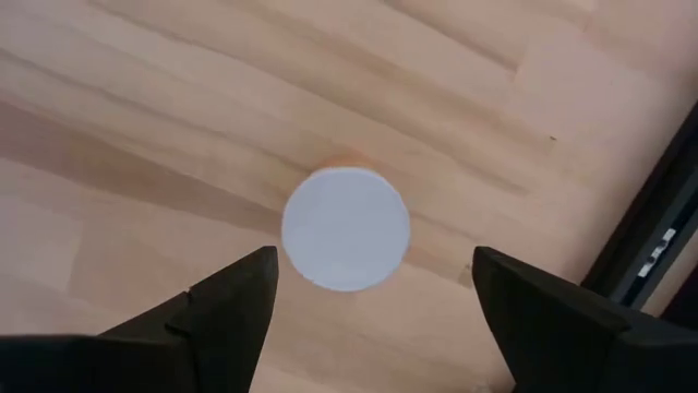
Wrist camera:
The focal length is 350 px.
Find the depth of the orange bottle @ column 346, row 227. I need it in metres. Looks like 0.125 metres.
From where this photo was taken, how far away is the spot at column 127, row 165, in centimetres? That's 18.6 centimetres.
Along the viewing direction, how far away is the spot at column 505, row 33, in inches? Estimated at 6.8 inches.
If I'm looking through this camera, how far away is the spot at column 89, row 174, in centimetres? Its depth is about 18.6 centimetres.
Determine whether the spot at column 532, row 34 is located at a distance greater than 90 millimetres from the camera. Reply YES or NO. YES
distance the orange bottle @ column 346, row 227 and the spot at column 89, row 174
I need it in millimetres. Best guess: 151 millimetres.
